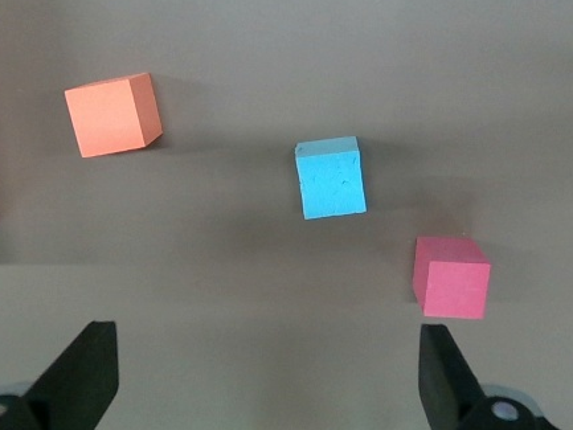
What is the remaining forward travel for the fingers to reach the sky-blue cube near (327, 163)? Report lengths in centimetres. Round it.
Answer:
Roughly 30 centimetres ahead of the tips.
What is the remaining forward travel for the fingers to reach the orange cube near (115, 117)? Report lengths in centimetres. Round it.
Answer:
Roughly 29 centimetres ahead of the tips.
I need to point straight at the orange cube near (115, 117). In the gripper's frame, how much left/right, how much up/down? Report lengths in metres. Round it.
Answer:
It's 0.16 metres to the left and 0.06 metres up.
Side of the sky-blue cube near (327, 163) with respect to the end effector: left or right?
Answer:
Going by the photo, right.
